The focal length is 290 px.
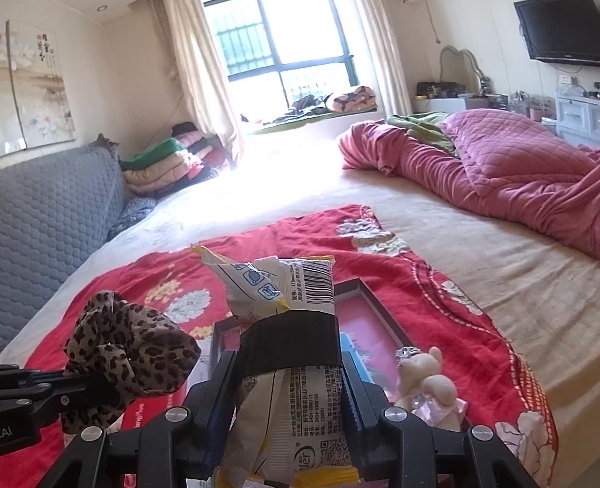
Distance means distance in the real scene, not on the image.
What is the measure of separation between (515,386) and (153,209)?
1800mm

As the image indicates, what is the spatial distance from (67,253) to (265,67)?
3.202 m

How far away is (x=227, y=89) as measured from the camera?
2.456 meters

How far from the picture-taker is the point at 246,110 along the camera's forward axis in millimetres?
3332

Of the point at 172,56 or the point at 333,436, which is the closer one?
the point at 333,436

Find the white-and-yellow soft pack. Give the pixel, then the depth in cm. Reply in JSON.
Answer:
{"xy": [285, 416], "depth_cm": 8.1}

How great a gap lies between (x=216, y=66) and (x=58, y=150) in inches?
65.75

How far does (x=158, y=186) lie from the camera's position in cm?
187.3

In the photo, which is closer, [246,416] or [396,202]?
[246,416]

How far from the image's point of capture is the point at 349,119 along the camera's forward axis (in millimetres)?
2914

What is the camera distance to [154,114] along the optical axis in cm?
253.2

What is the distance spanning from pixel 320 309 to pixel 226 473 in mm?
68

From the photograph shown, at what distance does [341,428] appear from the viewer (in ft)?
0.273

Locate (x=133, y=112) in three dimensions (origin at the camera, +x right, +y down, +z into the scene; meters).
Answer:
(-1.670, -1.413, 2.469)

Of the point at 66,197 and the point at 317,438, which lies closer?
the point at 317,438

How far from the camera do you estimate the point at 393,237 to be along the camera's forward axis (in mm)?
597

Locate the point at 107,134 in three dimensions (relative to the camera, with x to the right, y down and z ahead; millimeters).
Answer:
(-1593, -990, 1985)

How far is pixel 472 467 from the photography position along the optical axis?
0.154 ft
